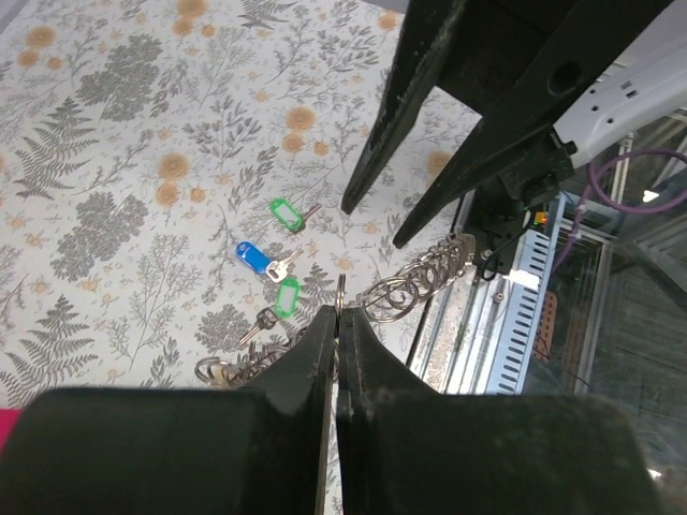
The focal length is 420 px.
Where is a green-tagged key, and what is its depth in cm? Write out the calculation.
Pixel: (287, 297)
Opposite edges: (283, 316), (293, 278)
Apparent size = √((293 - 283)² + (316 - 278)²) = 39 px
Real size ≈ 4.7 cm
Distance = focal length × real size / apparent size = 420 × 4.7 / 39 = 50.6 cm
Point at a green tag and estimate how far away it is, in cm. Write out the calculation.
Pixel: (282, 209)
Opposite edges: (273, 201), (300, 227)
Apparent size = √((300 - 273)² + (227 - 201)²) = 37 px
Real size ≈ 5.0 cm
Distance = focal length × real size / apparent size = 420 × 5.0 / 37 = 56.8 cm
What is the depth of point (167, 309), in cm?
48.6
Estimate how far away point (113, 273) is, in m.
0.497
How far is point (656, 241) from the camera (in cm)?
101.9
